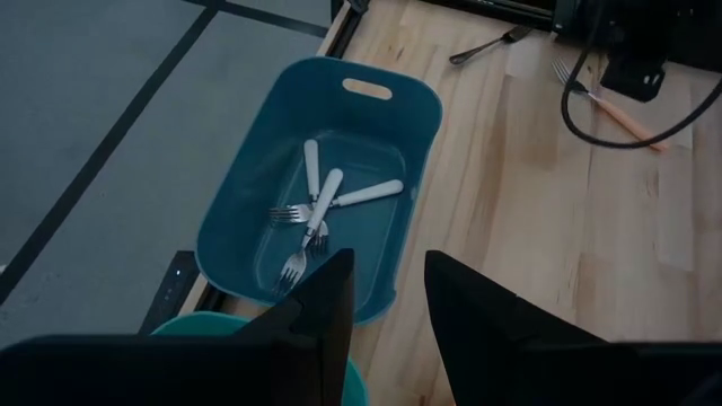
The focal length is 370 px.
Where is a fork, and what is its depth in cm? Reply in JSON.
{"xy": [295, 266], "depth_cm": 42.7}
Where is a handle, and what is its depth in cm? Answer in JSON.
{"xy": [389, 187], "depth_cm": 46.6}
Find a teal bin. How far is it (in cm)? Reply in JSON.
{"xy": [204, 323], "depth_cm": 30.3}
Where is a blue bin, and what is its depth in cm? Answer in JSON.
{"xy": [372, 131], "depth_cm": 49.4}
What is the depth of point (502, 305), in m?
0.071
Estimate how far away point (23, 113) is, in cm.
155.3
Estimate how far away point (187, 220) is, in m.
1.347
